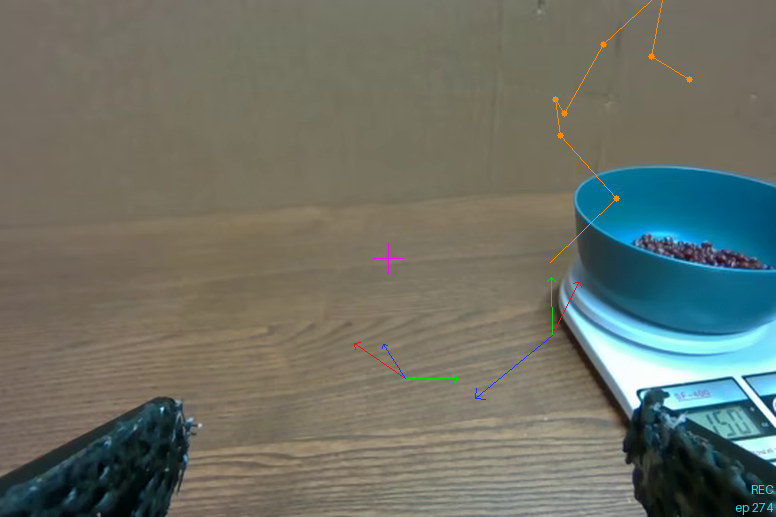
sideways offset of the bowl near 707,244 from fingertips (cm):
right by 25
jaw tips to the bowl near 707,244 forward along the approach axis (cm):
29
